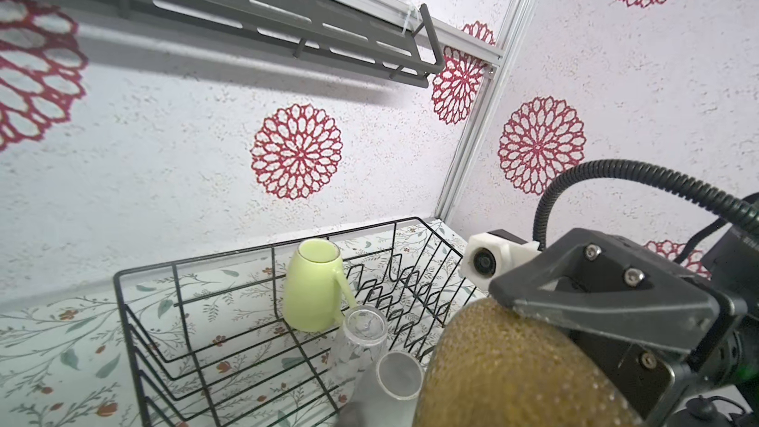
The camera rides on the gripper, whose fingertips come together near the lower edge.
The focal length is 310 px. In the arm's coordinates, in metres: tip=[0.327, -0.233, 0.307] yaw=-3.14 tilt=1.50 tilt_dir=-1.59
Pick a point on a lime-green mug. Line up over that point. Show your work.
Lime-green mug: at (315, 284)
Going straight down, the gripper lands: below the image
Gap right in the image ≈ -0.086 m
Gap up in the image ≈ 0.259 m
Image right, in the arm's axes = (cos(yaw), sin(yaw)) = (cos(-3.14), sin(-3.14)) = (-1.000, -0.002)
Image up, in the arm's axes = (-sin(yaw), cos(yaw)) = (0.002, -1.000)
Move = gap right · image right + gap up · image up = -0.086 · (-1.000, -0.002) + 0.259 · (0.002, -1.000) = (0.087, -0.259) m
Target = tip + move = (0.327, -0.233) + (0.087, -0.259) = (0.414, -0.492) m
Length of the move = √(0.087² + (-0.259)²) = 0.273 m
Lined up before moving (within 0.02 m)? 0.273 ≥ 0.02, so no
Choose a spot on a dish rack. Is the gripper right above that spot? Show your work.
Dish rack: at (241, 401)
Going straight down, the gripper lands: below the image
Gap right in the image ≈ -0.129 m
Gap up in the image ≈ 0.161 m
Image right, in the arm's axes = (cos(yaw), sin(yaw)) = (cos(-3.14), sin(-3.14)) = (-1.000, -0.002)
Image up, in the arm's axes = (-sin(yaw), cos(yaw)) = (0.002, -1.000)
Move = gap right · image right + gap up · image up = -0.129 · (-1.000, -0.002) + 0.161 · (0.002, -1.000) = (0.129, -0.161) m
Target = tip + move = (0.327, -0.233) + (0.129, -0.161) = (0.456, -0.394) m
Length of the move = √(0.129² + (-0.161)²) = 0.206 m
Lined up (within 0.02 m)? 0.206 ≥ 0.02, so no
